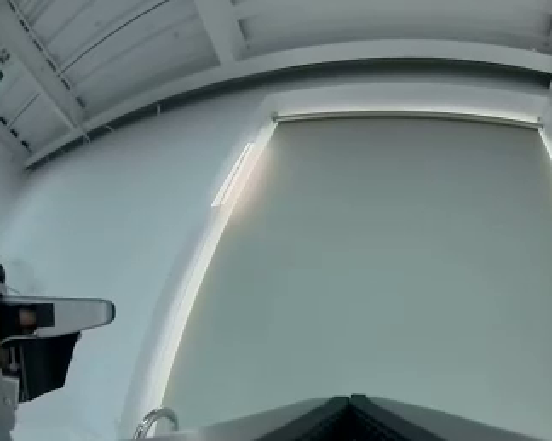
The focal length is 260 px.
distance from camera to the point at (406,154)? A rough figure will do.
The point at (406,154) appears at a camera distance of 113 cm.
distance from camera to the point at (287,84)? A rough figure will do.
The point at (287,84) appears at a camera distance of 157 cm.
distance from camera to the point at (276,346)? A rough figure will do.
The point at (276,346) appears at a camera distance of 77 cm.
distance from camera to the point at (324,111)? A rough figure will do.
The point at (324,111) appears at a camera distance of 149 cm.
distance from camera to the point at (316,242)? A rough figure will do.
The point at (316,242) appears at a camera distance of 97 cm.
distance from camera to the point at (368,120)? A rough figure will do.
The point at (368,120) appears at a camera distance of 138 cm.
